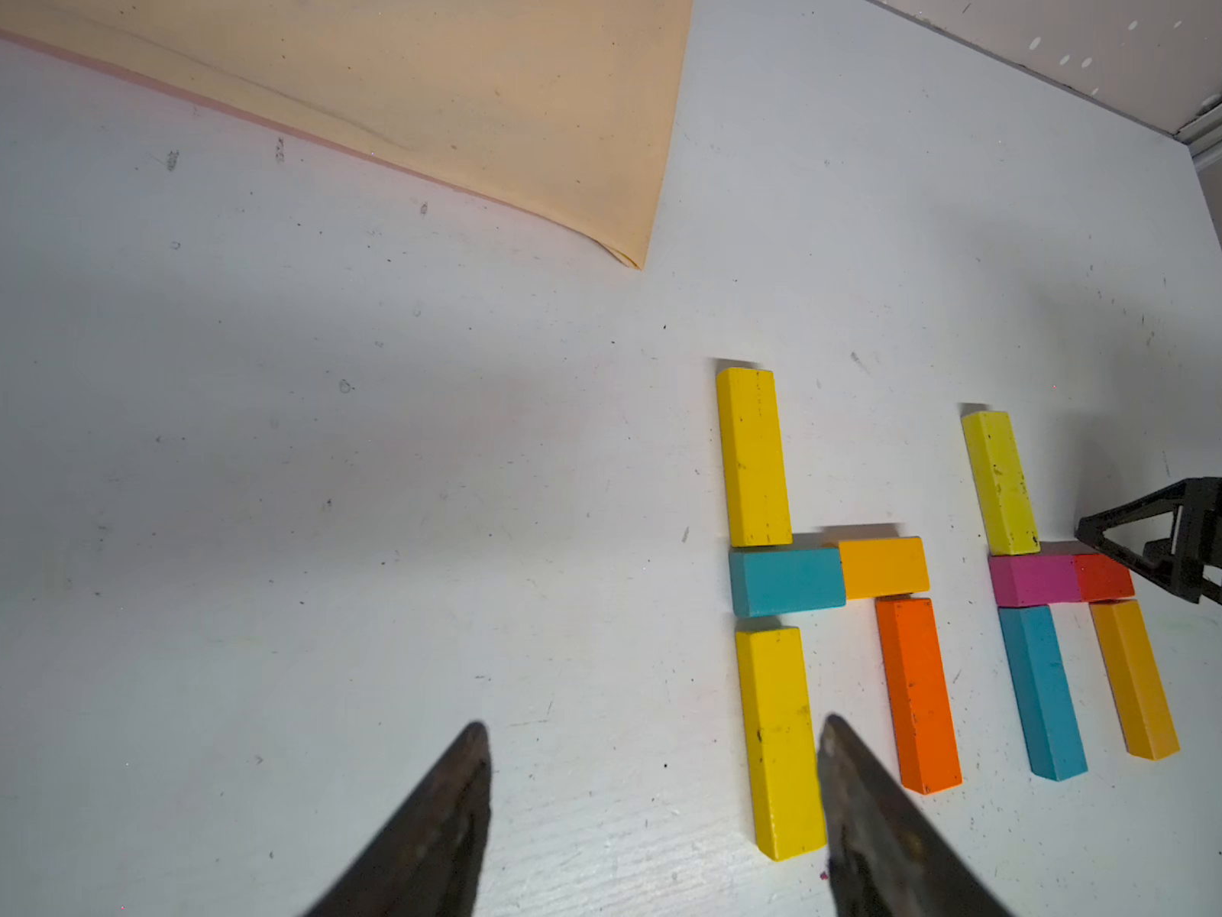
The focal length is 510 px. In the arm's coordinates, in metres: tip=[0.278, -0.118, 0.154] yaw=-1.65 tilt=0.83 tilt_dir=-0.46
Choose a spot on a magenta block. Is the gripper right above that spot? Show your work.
Magenta block: pixel (1032, 578)
Spot straight below the gripper: (526, 668)
Error right in the image ~ 0.309 m
Error up in the image ~ 0.040 m
Image right, in the arm's axes = (cos(yaw), sin(yaw)) = (cos(-1.65), sin(-1.65)) = (-0.079, -0.997)
Image up, in the arm's axes = (-sin(yaw), cos(yaw)) = (0.997, -0.079)
Move = error right * image right + error up * image up = 0.309 * (-0.079, -0.997) + 0.040 * (0.997, -0.079) = (0.015, -0.311) m
Target = tip + move = (0.278, -0.118) + (0.015, -0.311) = (0.293, -0.429) m
Length of the move = sqrt(0.015**2 + (-0.311)**2) = 0.311 m
Lined up (within 0.02 m)? 0.311 >= 0.02, so no
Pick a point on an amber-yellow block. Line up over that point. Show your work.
Amber-yellow block: pixel (772, 663)
Spot straight below the gripper: (526, 668)
Error right in the image ~ 0.114 m
Error up in the image ~ -0.001 m
Image right, in the arm's axes = (cos(yaw), sin(yaw)) = (cos(-1.65), sin(-1.65)) = (-0.079, -0.997)
Image up, in the arm's axes = (-sin(yaw), cos(yaw)) = (0.997, -0.079)
Move = error right * image right + error up * image up = 0.114 * (-0.079, -0.997) + (-0.001) * (0.997, -0.079) = (-0.010, -0.114) m
Target = tip + move = (0.278, -0.118) + (-0.010, -0.114) = (0.268, -0.232) m
Length of the move = sqrt((-0.010)**2 + (-0.114)**2) = 0.114 m
Already lined up (within 0.02 m)? 0.114 >= 0.02, so no
